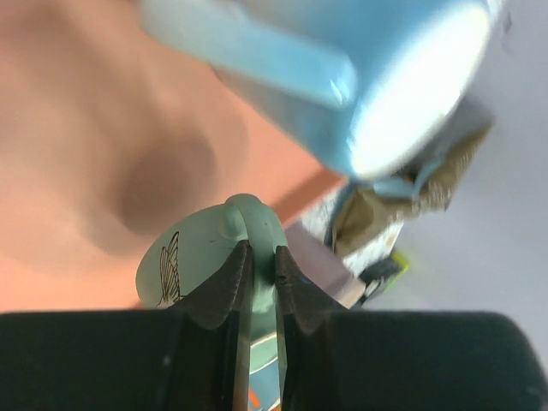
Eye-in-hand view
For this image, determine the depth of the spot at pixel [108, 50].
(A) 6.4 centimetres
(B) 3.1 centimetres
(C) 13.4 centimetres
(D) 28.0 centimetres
C
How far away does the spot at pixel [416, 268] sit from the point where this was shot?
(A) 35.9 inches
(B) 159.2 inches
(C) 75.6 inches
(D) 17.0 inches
A
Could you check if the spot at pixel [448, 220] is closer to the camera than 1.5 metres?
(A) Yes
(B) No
A
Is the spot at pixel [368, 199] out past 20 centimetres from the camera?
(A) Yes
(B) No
A
